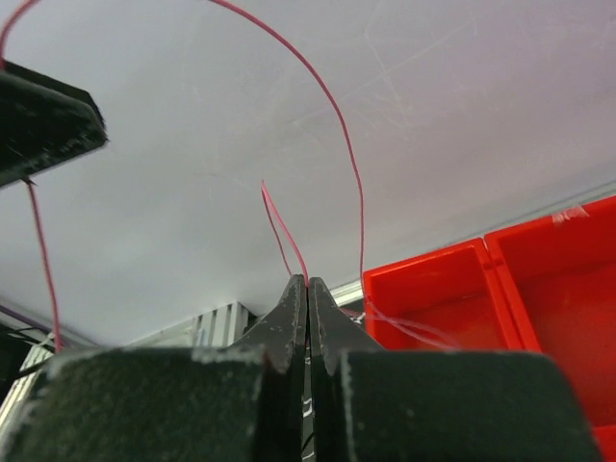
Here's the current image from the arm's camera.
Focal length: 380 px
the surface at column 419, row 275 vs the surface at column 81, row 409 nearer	the surface at column 81, row 409
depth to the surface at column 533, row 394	31 millimeters
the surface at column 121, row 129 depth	379 millimeters
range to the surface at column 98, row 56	332 millimeters
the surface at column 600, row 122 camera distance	386 millimeters
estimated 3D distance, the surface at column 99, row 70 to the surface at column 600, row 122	495 millimeters
